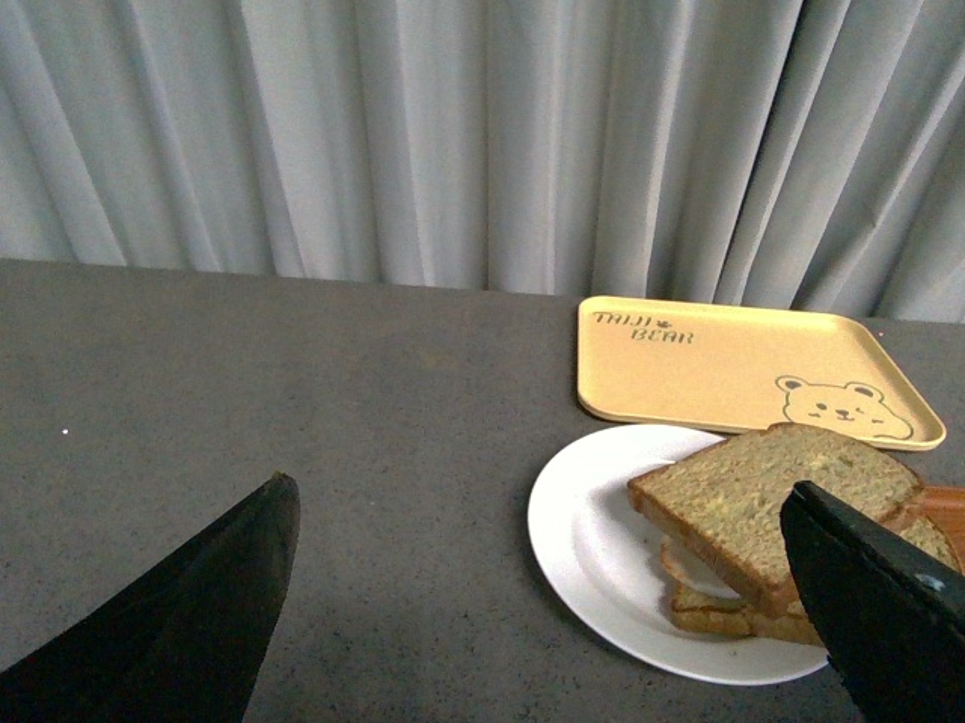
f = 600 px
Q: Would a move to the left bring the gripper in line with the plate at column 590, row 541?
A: No
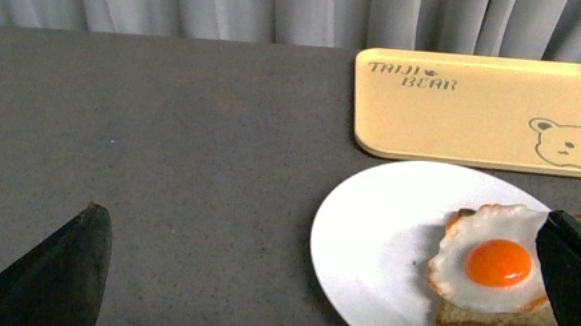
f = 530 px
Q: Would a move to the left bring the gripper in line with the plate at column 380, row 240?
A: No
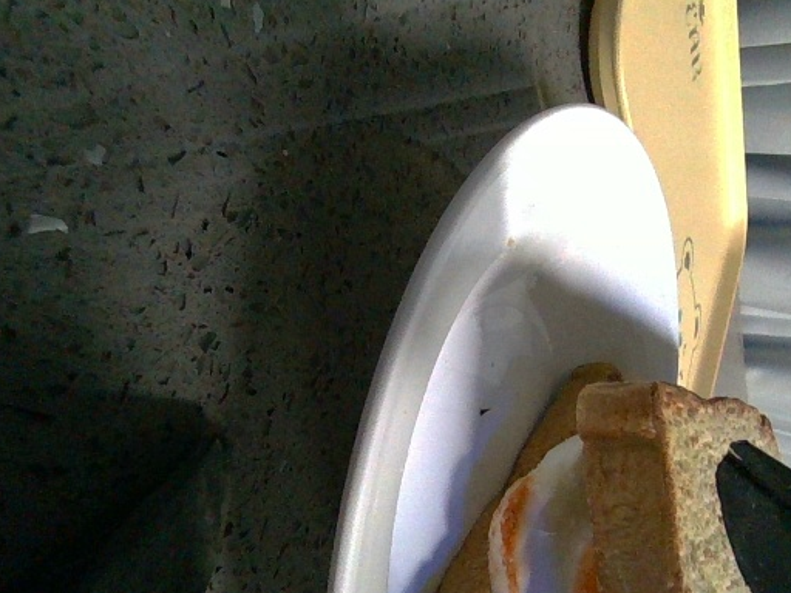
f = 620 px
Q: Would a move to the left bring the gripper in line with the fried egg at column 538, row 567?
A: No
